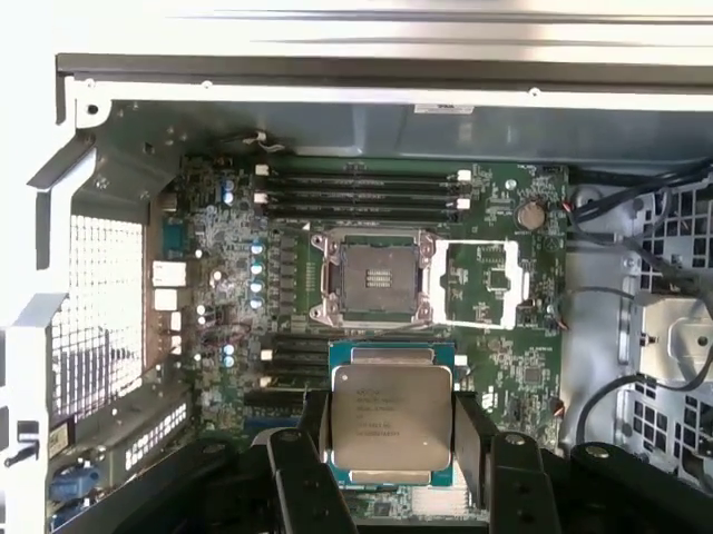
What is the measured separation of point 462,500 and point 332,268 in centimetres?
20.7

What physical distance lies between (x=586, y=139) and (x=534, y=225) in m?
0.076

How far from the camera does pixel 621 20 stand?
178 mm

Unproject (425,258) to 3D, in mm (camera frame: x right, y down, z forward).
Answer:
(51, -10, 333)

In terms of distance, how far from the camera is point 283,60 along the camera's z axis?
184 mm

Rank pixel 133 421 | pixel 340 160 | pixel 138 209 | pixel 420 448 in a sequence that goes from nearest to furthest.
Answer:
pixel 420 448 < pixel 133 421 < pixel 138 209 < pixel 340 160

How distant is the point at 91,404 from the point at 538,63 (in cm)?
28.4

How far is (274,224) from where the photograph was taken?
337mm

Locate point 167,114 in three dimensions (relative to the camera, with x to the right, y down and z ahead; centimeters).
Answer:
(-10.2, -8.6, 23.6)

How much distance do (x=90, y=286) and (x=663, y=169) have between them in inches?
16.10

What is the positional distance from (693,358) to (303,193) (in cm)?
27.5

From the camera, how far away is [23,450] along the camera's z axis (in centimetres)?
18.9

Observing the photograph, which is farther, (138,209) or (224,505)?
(138,209)

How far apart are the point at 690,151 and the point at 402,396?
0.286 m

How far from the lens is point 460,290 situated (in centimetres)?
33.9

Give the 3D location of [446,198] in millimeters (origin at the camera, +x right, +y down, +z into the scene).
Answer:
(67, -56, 333)

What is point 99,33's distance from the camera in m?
0.184

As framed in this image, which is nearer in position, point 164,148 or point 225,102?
point 225,102

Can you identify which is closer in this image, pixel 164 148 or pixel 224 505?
pixel 224 505

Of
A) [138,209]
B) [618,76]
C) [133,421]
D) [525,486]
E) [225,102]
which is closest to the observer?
[525,486]

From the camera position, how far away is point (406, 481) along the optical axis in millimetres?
159

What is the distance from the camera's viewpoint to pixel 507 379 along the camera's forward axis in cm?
34.2

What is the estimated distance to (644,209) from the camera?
1.129 feet
